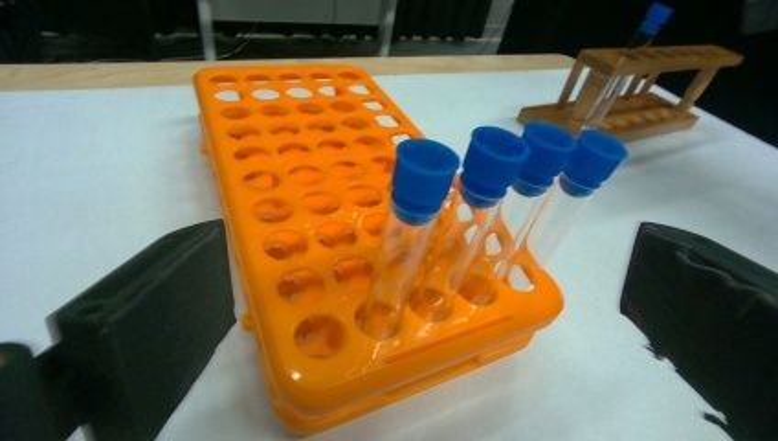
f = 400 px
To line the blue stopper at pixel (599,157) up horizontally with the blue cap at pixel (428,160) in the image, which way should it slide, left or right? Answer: left
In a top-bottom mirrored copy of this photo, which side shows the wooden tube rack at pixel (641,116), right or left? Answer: right
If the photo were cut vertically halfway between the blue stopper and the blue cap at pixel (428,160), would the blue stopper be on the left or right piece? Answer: right
